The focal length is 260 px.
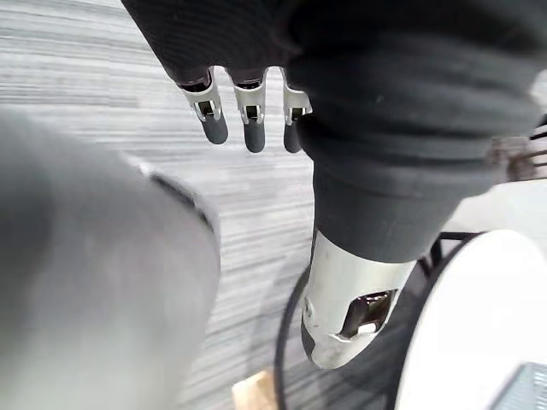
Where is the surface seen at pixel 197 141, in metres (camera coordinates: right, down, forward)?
(-0.201, -0.173, 0.626)

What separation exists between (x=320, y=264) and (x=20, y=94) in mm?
691

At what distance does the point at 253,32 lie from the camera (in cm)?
6.8

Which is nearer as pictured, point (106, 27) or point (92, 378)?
point (92, 378)

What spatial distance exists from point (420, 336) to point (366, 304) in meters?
0.428

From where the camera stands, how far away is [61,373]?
10.8 cm

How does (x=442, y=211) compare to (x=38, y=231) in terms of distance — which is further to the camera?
(x=38, y=231)

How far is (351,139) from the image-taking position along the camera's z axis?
0.061 m

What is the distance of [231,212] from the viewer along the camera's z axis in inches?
25.80

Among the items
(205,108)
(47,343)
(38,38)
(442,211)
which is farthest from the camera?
(38,38)

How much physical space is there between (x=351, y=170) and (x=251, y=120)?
13.0cm

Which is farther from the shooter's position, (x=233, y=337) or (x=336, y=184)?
(x=233, y=337)

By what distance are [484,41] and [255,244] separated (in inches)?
25.91

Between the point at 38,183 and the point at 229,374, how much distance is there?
66.9 cm

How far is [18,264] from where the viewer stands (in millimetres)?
103

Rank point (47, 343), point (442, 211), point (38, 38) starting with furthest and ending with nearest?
point (38, 38), point (47, 343), point (442, 211)

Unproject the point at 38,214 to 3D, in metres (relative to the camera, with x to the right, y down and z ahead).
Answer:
(-0.108, 0.001, 0.115)

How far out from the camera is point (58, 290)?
113 mm

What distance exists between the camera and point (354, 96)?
5.3 centimetres

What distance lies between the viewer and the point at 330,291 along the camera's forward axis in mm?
92

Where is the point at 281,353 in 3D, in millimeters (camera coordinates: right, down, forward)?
(2, 385, 709)

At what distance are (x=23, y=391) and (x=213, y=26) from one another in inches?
5.73

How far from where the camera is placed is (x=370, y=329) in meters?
0.097
